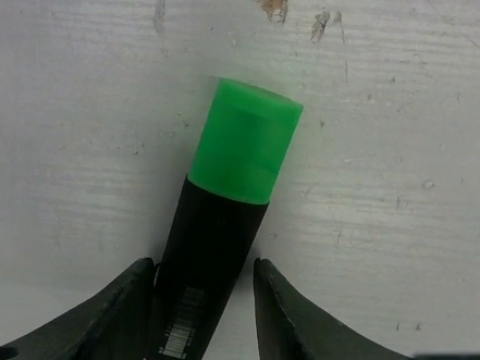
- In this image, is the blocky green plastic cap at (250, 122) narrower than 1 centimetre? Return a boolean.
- False
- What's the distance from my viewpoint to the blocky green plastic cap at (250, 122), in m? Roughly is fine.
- It's about 0.12 metres away.
